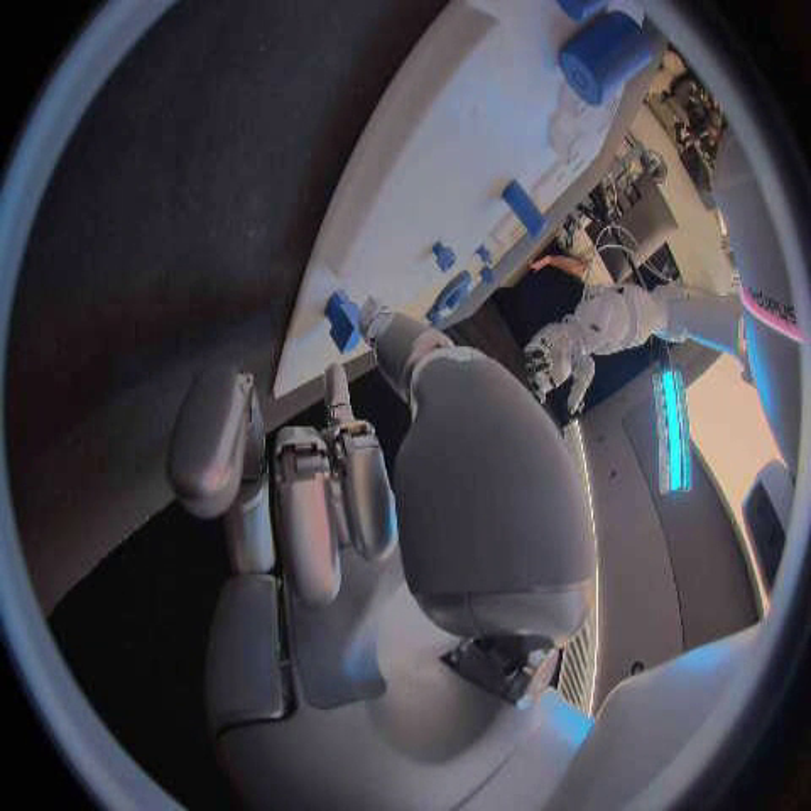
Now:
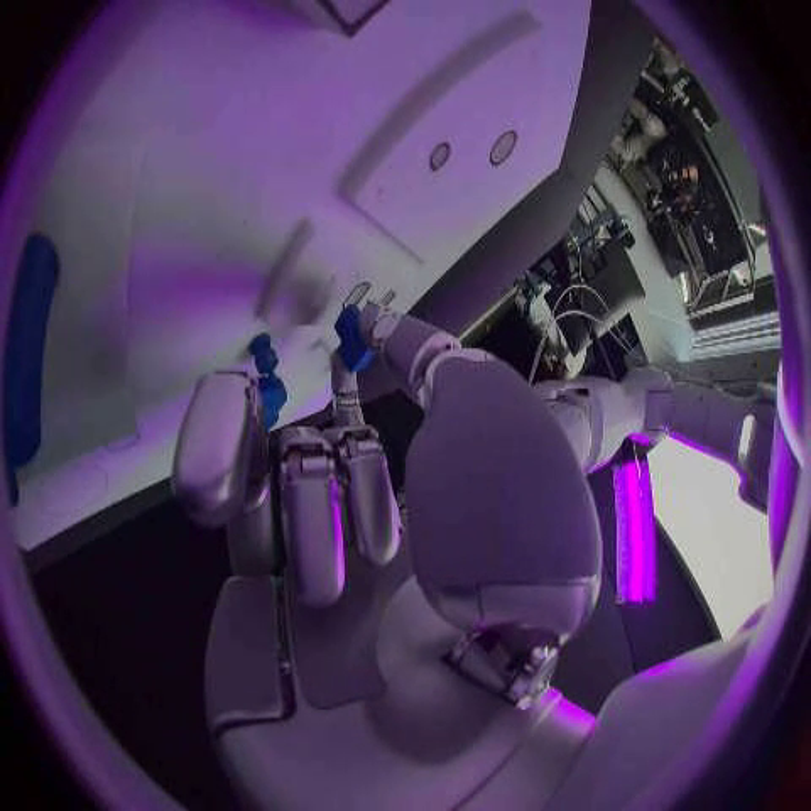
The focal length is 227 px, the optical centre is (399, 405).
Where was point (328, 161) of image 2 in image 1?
[535, 181]
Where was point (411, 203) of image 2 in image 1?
[545, 192]
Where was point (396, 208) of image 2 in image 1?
[541, 195]
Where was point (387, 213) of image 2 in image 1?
[539, 197]
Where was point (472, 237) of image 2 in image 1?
[554, 199]
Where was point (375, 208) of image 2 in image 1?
[538, 196]
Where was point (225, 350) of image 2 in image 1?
[475, 247]
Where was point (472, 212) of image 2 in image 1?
[559, 189]
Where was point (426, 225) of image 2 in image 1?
[544, 198]
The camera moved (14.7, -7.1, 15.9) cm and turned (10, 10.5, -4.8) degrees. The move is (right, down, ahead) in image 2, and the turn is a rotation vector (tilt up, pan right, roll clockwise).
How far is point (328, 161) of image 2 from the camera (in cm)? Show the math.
In image 1: (535, 181)
Lens distortion: too large to triangulate
Depth ≈ 6.2 cm
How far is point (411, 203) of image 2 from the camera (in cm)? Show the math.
In image 1: (545, 192)
Lens distortion: too large to triangulate
Depth ≈ 10.1 cm
